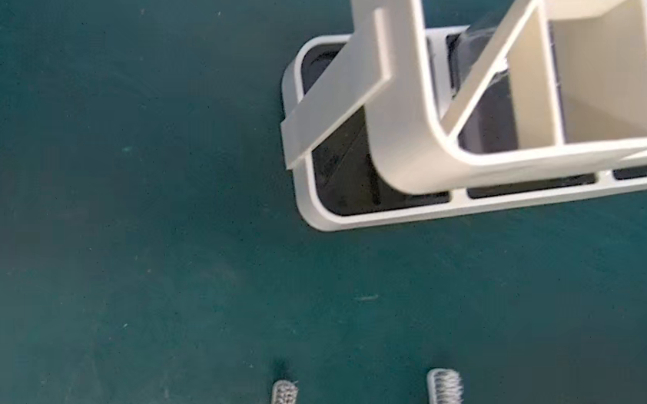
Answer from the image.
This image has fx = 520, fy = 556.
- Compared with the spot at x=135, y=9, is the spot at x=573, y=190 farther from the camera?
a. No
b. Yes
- b
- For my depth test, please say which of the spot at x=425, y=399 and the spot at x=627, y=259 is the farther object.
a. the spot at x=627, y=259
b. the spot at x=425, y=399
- a
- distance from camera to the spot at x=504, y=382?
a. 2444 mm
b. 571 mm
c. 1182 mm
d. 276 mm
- d
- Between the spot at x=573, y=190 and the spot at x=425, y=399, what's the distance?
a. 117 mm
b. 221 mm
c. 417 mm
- a
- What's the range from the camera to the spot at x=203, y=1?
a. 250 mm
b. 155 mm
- a
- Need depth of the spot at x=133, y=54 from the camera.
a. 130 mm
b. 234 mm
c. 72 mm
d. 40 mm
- b
